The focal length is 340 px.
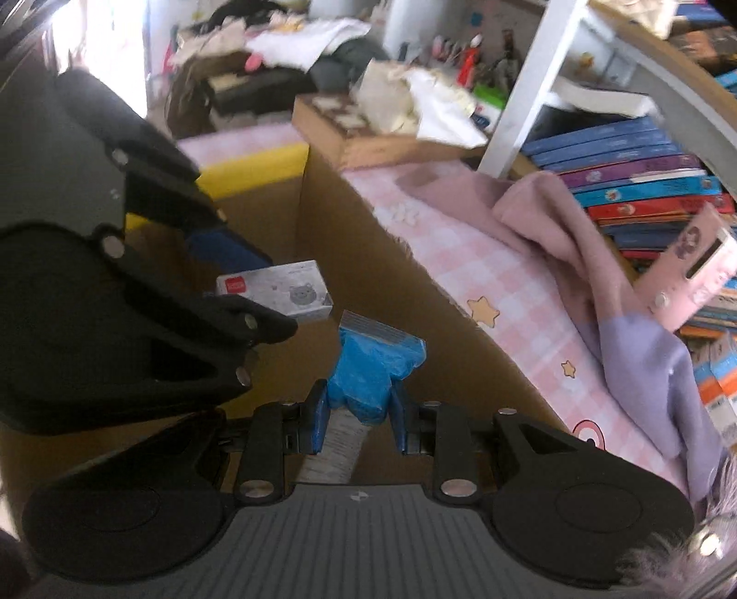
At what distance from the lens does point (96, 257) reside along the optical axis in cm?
6.7

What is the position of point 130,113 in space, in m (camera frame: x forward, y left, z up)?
(0.099, 0.091, 0.077)

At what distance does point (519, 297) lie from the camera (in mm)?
333

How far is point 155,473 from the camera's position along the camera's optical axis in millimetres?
55

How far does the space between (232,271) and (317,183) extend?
8.5 cm

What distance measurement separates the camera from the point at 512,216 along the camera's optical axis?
1.087 ft

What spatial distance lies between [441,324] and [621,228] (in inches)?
15.66

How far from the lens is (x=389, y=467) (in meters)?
0.207

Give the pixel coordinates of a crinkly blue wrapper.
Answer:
(373, 369)

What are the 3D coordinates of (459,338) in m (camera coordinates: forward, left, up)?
(0.157, -0.048, -0.015)

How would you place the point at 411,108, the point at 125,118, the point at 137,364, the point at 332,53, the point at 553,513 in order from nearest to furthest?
the point at 553,513 < the point at 137,364 < the point at 125,118 < the point at 411,108 < the point at 332,53

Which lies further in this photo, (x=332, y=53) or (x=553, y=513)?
(x=332, y=53)

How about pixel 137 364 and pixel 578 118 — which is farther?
pixel 578 118

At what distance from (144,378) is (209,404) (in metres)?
0.023

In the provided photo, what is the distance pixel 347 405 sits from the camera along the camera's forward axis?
0.133 meters

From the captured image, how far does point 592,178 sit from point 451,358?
16.22 inches

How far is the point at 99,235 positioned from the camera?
0.070 meters

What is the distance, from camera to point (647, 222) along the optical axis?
1.064 ft
